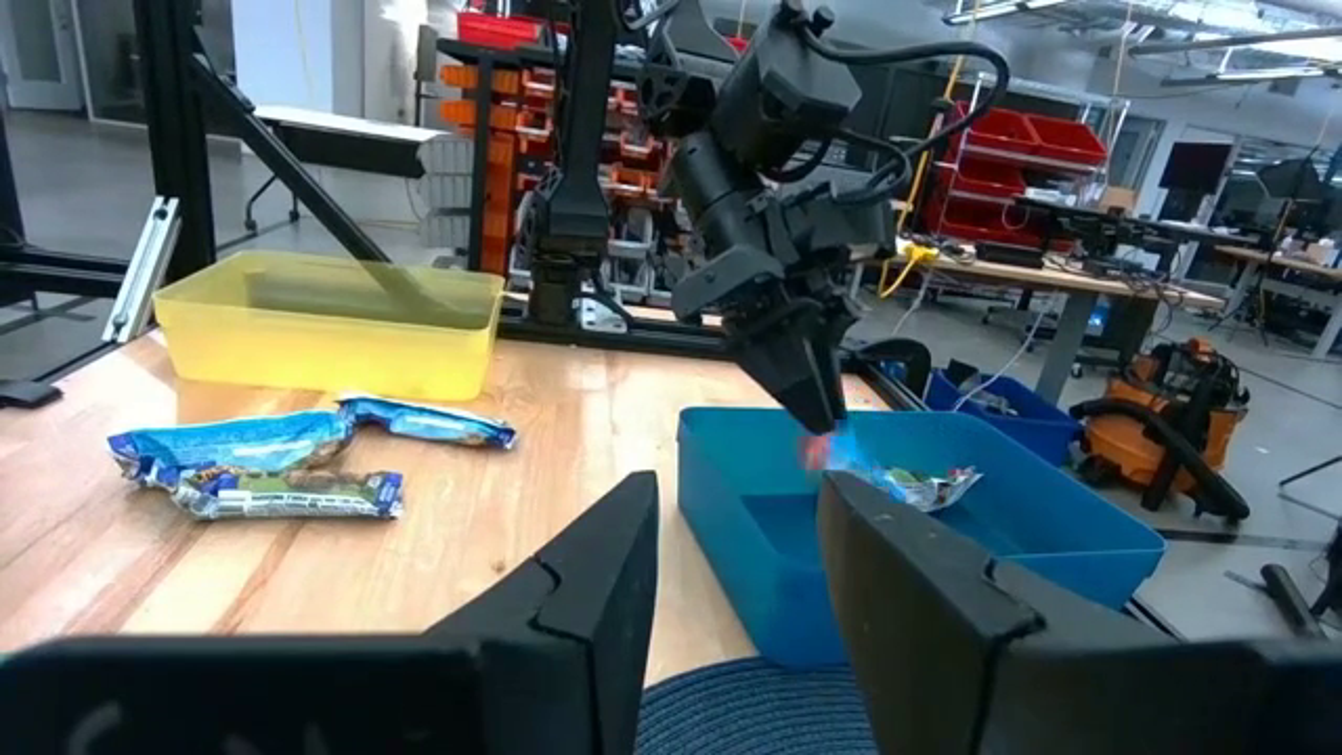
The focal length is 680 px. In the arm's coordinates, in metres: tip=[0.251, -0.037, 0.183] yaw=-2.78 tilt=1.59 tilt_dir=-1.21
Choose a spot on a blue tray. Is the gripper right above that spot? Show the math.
Blue tray: pixel (1036, 516)
Where the gripper would land: below the image
Error right in the image ≈ 0.270 m
Error up in the image ≈ 0.319 m
Image right, in the arm's axes = (cos(yaw), sin(yaw)) = (cos(-2.78), sin(-2.78)) = (-0.935, -0.354)
Image up, in the arm's axes = (-sin(yaw), cos(yaw)) = (0.354, -0.935)
Move = error right × image right + error up × image up = 0.270 × (-0.935, -0.354) + 0.319 × (0.354, -0.935) = (-0.140, -0.394) m
Goal = tip + move = (0.251, -0.037) + (-0.140, -0.394) = (0.111, -0.431) m
Length of the move = √((-0.140)² + (-0.394)²) = 0.418 m
Lined up (within 0.02 m)? 0.418 ≥ 0.02, so no
